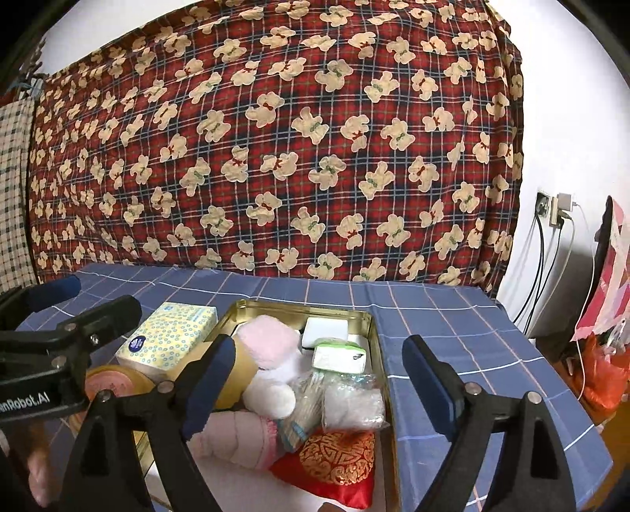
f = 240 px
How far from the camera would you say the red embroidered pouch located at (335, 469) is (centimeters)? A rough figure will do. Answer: 13 cm
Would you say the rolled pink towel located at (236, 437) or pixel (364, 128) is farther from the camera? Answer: pixel (364, 128)
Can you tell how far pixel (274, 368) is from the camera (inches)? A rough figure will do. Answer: 11 in
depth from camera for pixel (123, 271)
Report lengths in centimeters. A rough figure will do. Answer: 49 cm
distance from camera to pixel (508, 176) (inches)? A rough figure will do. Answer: 16 in
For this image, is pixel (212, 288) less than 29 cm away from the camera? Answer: no
